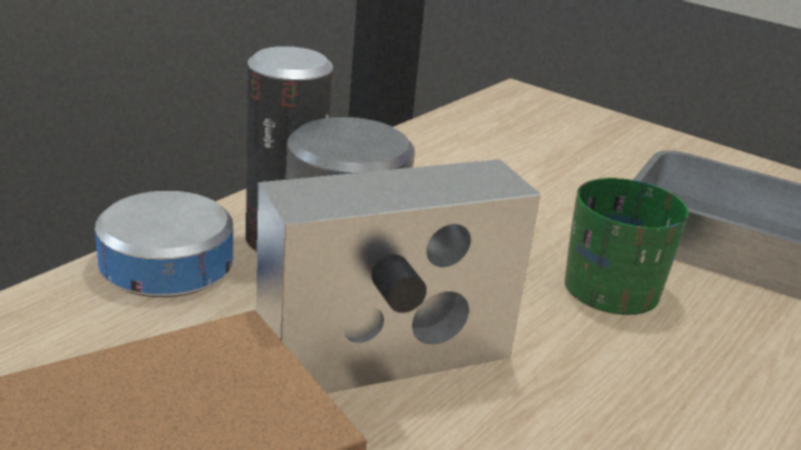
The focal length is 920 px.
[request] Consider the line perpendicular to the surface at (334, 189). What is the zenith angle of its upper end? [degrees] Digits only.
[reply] 0
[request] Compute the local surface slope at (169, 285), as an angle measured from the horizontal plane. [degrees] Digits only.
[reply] 90
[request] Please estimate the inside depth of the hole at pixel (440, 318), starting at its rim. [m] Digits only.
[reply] 0.017
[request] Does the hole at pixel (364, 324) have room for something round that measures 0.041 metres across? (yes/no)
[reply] No
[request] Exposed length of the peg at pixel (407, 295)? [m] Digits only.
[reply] 0.023
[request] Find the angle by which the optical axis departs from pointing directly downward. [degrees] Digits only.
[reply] 62
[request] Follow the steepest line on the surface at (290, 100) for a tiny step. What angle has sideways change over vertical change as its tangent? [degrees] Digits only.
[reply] 0
